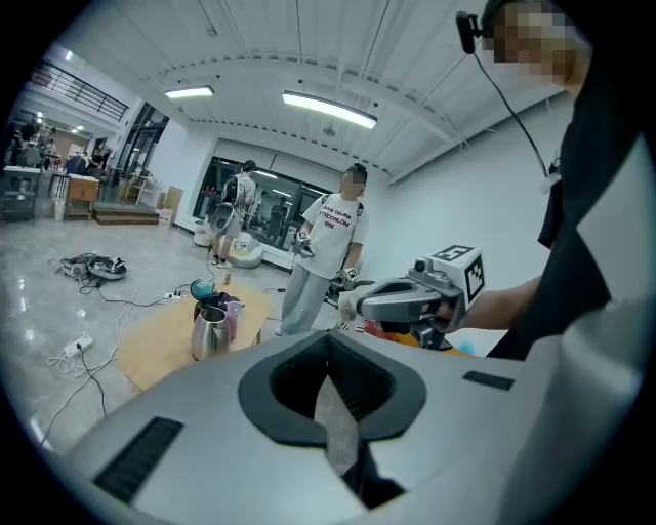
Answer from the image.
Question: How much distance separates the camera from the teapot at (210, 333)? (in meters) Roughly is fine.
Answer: 0.45 m

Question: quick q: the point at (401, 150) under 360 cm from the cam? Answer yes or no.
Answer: Yes

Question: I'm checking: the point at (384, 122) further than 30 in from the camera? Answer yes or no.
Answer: Yes

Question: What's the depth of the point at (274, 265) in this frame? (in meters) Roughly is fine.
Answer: 3.25 m

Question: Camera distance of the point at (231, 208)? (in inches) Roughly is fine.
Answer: 78 in

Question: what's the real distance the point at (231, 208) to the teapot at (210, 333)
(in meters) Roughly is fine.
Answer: 2.08 m

